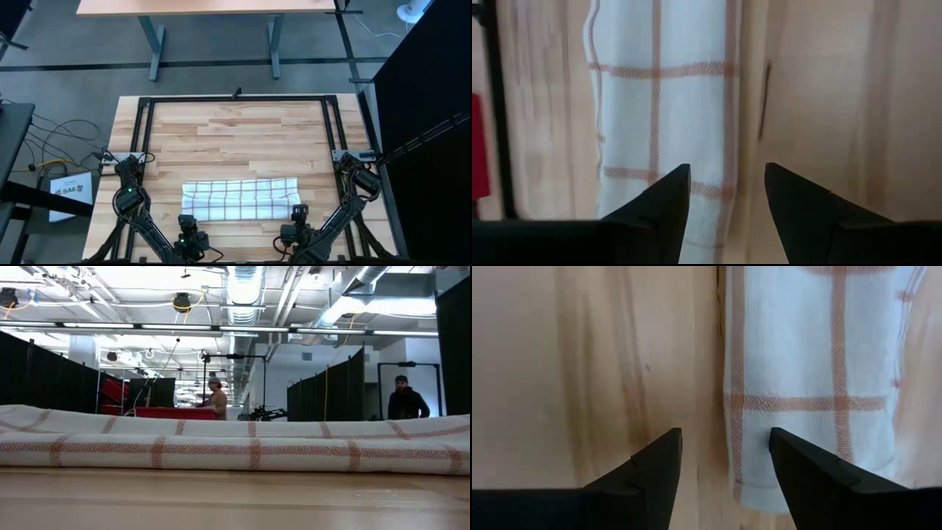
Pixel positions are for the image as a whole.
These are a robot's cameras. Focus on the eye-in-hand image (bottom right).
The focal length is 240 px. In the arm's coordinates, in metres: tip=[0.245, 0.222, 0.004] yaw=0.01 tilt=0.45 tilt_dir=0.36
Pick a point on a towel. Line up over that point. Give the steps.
Towel: at (810, 376)
Going straight down, the gripper lands at: (724, 436)
Error right in the image ≈ 0.044 m
Error up in the image ≈ 0.027 m
Image right, in the arm's axes = (cos(yaw), sin(yaw)) = (cos(0.01), sin(0.01)) = (1.000, 0.010)
Image up, in the arm's axes = (-sin(yaw), cos(yaw)) = (-0.010, 1.000)
Move = error right × image right + error up × image up = 0.044 × (1.000, 0.010) + 0.027 × (-0.010, 1.000) = (0.044, 0.027) m
Goal = tip + move = (0.245, 0.222) + (0.044, 0.027) = (0.289, 0.249) m
Distance to move = √(0.044² + 0.027²) = 0.052 m
Lined up to begin with (within 0.02 m)? 0.052 ≥ 0.02, so no
